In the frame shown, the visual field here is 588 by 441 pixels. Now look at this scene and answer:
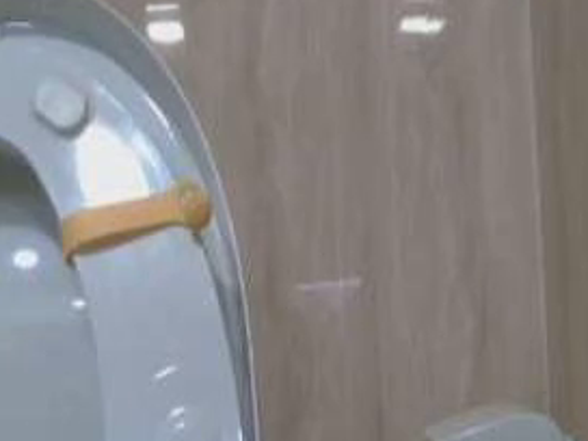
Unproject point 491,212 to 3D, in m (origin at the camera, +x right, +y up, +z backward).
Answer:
(0.216, 0.006, -0.755)

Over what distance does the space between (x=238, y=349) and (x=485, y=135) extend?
442 mm

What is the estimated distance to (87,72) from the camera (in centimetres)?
50.8

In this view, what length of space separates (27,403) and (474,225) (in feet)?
1.56

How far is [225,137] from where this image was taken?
77.9cm

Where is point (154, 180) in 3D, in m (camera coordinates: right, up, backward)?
(-0.089, 0.018, -0.464)

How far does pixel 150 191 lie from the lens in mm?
461

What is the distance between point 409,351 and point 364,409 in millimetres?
67

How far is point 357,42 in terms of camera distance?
794mm

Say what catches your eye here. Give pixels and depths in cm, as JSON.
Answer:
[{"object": "raised toilet lid", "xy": [165, 316], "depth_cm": 42.4}]

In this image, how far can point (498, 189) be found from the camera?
2.491 feet

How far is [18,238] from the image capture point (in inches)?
19.69

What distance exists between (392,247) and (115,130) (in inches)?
14.06

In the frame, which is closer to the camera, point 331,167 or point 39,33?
point 39,33

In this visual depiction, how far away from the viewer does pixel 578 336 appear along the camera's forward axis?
2.276 feet

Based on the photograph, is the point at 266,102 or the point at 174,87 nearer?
the point at 174,87

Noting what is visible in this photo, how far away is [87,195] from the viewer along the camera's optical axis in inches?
18.16

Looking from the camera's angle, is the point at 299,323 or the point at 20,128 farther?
the point at 299,323
